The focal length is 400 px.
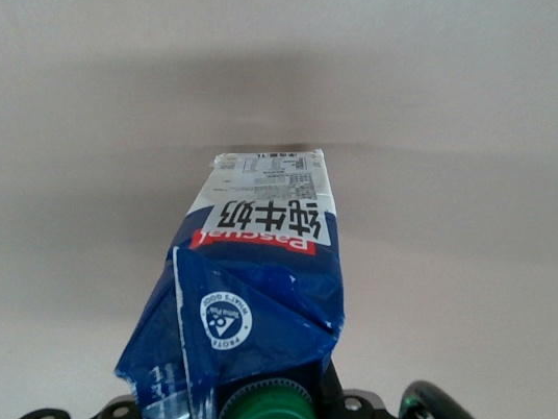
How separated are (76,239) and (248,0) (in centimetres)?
26.2

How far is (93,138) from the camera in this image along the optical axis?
33.4 cm

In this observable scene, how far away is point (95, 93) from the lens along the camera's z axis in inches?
12.54

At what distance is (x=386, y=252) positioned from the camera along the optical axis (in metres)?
0.350

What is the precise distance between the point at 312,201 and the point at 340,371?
29.2 centimetres

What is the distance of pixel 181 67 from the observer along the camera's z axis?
30.3cm

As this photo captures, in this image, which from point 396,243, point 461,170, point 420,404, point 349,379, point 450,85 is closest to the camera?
point 420,404

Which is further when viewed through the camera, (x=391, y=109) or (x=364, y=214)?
(x=364, y=214)

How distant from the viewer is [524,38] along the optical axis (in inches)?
10.66

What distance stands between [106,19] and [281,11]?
5.02 inches

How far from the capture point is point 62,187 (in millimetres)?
357

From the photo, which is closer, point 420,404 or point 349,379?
point 420,404

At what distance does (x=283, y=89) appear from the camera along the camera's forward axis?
11.89 inches

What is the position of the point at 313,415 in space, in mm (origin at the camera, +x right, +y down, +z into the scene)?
(10, 58, 111)

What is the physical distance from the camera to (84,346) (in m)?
0.441

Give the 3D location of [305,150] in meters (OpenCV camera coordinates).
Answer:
(0.021, -0.046, 0.320)

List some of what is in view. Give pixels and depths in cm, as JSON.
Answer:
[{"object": "milk", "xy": [262, 271], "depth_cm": 12.6}]

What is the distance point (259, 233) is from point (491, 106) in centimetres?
23.0
